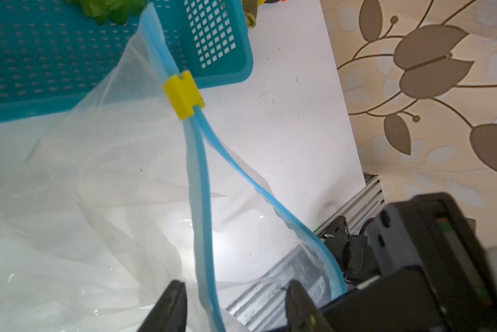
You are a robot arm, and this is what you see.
<question>The teal basket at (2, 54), left or right of the fingertips, and how much?</question>
<answer>10.3 inches left</answer>
<question>In the direction the gripper is pointing, how far off is the teal basket?</question>
<answer>~8.8 inches</answer>
